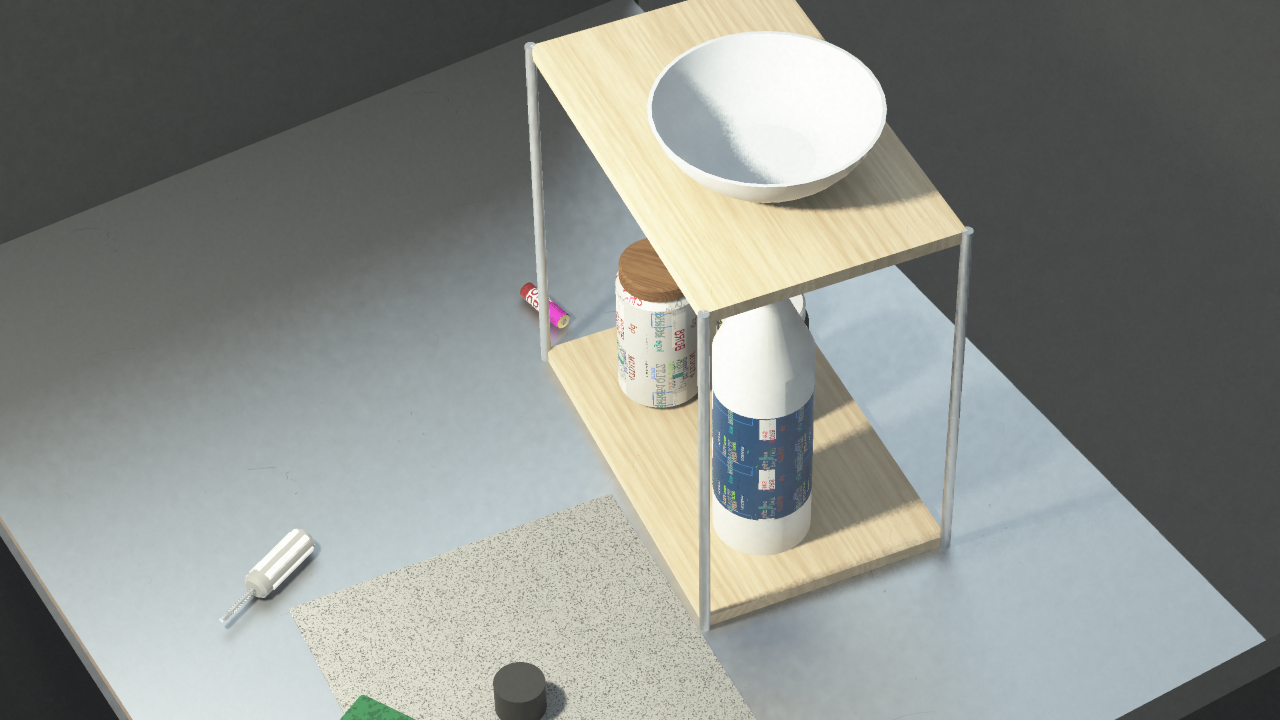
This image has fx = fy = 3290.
The battery at <554, 308> lies at roughly 270 cm from the camera.
The scene depth at the point at <1046, 585> is 250 cm.
The scene depth at the bowl at <766, 114> is 238 cm.
The camera is separated from the cap at <520, 692> by 240 cm.
From the lens, the point at <734, 500> is about 248 cm away.
